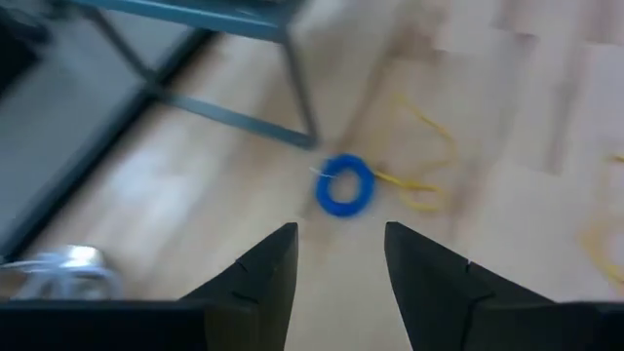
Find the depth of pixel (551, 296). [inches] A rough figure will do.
I'd say 8 in.
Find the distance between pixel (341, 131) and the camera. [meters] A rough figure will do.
Close to 0.30 m.
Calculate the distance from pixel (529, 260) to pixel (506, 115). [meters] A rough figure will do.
About 0.13 m apart.
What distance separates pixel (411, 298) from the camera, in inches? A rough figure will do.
I'd estimate 3 in.
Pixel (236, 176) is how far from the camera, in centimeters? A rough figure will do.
Approximately 30 cm.
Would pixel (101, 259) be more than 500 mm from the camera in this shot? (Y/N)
N
